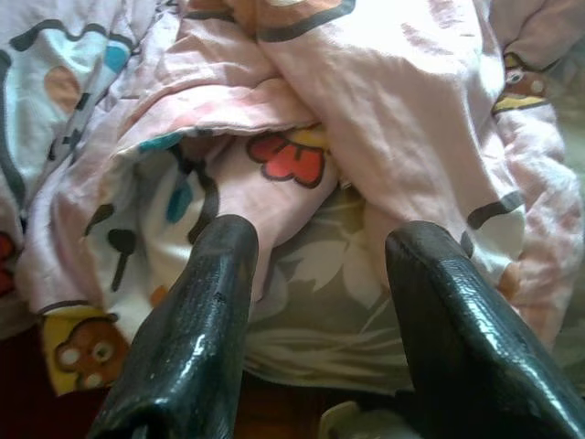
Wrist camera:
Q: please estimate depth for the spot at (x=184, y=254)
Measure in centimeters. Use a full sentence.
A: The depth of the spot at (x=184, y=254) is 20.5 cm.
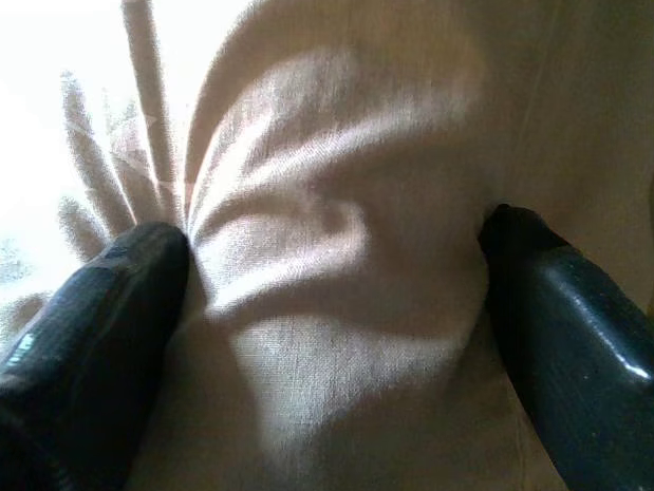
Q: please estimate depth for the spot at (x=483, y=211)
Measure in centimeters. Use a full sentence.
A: The depth of the spot at (x=483, y=211) is 8.4 cm.
